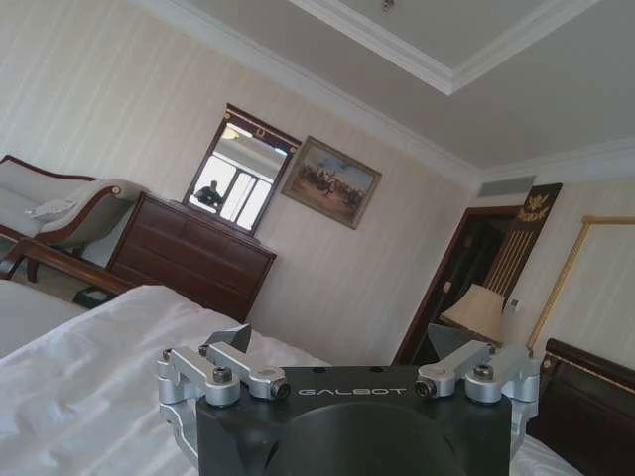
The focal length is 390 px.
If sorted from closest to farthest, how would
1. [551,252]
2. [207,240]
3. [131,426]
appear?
[131,426], [551,252], [207,240]

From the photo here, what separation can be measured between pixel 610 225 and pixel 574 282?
382 millimetres

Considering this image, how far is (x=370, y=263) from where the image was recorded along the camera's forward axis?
3796 mm

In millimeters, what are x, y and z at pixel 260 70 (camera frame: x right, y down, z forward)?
(-527, -1559, 3499)

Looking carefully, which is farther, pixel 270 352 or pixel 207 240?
pixel 207 240

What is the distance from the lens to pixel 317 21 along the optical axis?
8.772 feet

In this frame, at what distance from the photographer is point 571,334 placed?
85.21 inches

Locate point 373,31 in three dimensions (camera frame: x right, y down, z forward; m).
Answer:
(0.368, -1.442, 2.628)

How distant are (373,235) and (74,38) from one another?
3081 millimetres

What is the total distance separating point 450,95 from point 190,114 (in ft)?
7.104

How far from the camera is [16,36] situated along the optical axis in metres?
3.142

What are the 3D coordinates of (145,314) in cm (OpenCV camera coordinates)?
(-55.8, 22.7, 125.2)

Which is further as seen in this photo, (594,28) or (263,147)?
(263,147)

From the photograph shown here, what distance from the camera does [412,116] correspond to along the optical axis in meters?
3.431

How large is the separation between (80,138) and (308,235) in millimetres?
2112

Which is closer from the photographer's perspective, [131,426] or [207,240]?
[131,426]

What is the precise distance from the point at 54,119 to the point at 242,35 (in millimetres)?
1729

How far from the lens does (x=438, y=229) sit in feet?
12.783

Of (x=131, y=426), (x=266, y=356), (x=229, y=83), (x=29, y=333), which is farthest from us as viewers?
(x=229, y=83)

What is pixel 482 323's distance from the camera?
2.475m

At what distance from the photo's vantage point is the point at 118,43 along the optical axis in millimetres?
3280

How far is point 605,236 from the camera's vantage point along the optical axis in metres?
2.252

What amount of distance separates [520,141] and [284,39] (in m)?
2.023
